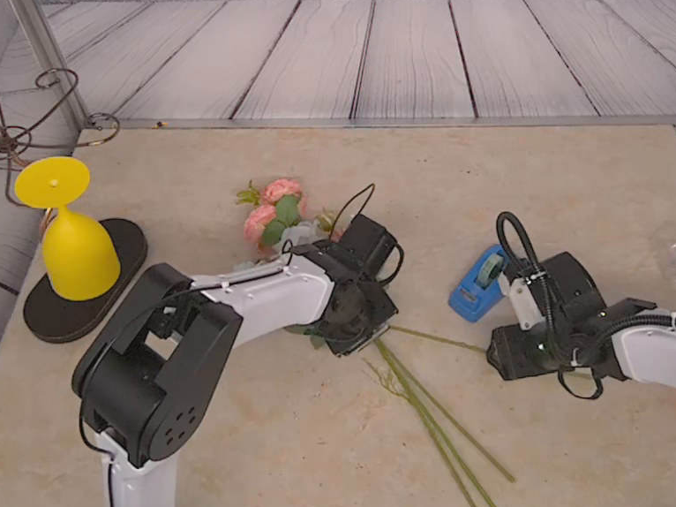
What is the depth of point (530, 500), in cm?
81.9
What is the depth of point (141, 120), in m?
1.274
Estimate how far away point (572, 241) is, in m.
1.073
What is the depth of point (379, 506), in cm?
81.7
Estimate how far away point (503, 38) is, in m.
1.148
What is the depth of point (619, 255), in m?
1.049
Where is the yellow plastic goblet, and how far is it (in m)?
(78, 256), 0.770 m
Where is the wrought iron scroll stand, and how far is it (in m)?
(6, 141), 0.774 m
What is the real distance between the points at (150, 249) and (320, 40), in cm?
44.6
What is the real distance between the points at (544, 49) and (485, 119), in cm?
18.0
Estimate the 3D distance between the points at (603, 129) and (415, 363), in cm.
58.9
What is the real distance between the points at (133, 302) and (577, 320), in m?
0.467
